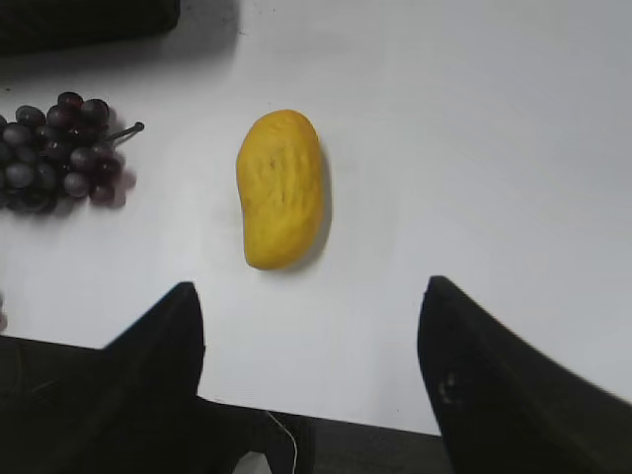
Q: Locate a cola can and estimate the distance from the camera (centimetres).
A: I don't see a cola can.
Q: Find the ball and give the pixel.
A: This photo doesn't show any ball.
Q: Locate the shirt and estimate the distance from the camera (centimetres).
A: No shirt in view, so I can't say.
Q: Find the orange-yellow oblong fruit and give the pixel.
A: (281, 187)
